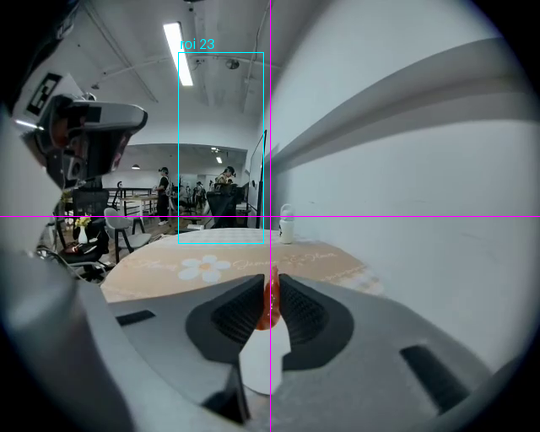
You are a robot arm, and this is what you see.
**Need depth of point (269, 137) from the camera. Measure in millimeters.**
1745 millimetres

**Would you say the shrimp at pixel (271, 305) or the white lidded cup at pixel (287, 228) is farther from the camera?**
the white lidded cup

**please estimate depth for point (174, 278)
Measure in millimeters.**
306 millimetres

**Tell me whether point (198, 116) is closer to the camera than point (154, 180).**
yes

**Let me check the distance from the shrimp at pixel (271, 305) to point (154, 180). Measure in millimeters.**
7012 millimetres

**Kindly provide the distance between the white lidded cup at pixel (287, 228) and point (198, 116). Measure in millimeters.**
3840 millimetres

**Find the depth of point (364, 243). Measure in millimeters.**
530 millimetres

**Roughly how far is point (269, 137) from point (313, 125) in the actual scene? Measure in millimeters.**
1232 millimetres

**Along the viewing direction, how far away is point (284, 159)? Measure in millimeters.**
1530 millimetres

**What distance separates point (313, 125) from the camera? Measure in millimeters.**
698 millimetres

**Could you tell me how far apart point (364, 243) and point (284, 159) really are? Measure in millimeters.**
1329 millimetres

